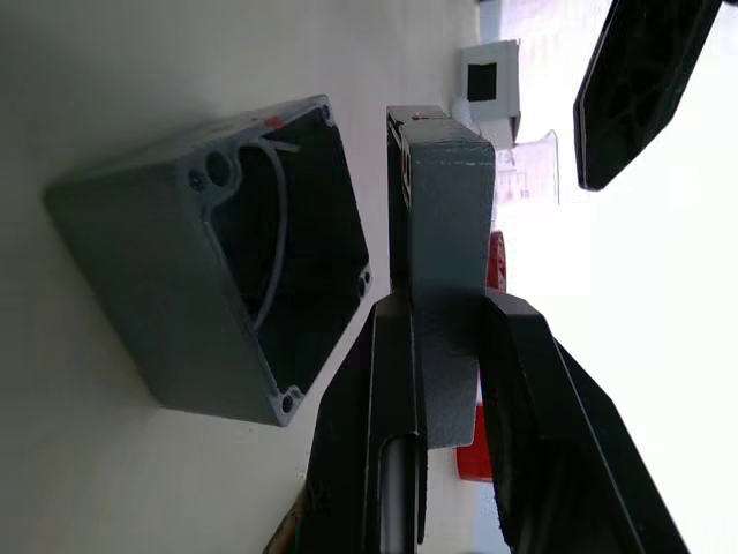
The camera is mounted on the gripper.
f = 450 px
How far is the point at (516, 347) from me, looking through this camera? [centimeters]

7.0 centimeters

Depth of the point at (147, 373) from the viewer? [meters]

0.117 meters

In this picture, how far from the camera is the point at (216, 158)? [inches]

3.6 inches

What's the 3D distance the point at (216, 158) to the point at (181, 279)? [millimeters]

26 millimeters

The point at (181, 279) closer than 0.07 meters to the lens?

No

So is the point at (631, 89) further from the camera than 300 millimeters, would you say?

No

